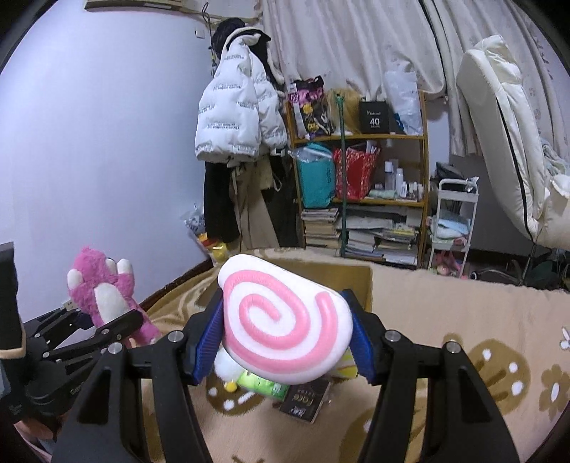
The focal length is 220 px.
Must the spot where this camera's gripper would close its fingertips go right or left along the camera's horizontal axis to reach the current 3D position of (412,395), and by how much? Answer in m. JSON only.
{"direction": "right", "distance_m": 0.037}

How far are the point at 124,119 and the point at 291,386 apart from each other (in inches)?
52.84

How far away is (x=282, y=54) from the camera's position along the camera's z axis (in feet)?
3.359

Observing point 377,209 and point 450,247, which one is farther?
point 377,209

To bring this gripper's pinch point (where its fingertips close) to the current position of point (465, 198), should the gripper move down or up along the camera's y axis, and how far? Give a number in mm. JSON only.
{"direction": "up", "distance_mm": 192}

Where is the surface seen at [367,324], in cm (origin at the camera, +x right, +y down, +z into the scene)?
(3.5, 3.8, 8.4)

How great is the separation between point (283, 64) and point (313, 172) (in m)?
0.759

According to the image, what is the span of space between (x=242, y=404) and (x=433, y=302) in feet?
1.325

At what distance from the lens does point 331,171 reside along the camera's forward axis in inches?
41.25

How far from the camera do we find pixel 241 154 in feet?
2.897

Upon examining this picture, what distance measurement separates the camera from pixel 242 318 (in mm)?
97

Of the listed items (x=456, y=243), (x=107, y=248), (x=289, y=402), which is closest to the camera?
(x=289, y=402)

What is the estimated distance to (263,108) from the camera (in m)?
0.906

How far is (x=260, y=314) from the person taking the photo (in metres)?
0.097

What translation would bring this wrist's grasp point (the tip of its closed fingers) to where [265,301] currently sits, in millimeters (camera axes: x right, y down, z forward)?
(-10, -6, -30)

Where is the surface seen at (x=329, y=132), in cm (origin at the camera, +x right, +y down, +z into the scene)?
(23.9, -54.7, 104.5)

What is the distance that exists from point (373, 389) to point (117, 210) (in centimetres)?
125.8

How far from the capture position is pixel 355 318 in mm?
90

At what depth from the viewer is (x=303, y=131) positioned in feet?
3.410

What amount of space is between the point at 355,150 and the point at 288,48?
0.829m

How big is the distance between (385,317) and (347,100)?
38.85 inches

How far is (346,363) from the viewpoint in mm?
246

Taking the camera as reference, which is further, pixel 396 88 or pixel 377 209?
pixel 377 209

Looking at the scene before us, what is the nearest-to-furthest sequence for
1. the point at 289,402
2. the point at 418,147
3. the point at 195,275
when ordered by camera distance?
the point at 289,402, the point at 418,147, the point at 195,275

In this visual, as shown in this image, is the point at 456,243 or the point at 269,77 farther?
the point at 269,77

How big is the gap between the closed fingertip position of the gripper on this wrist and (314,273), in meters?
0.248

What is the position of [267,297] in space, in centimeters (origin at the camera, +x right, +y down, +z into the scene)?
(-0.8, 2.8, 10.1)
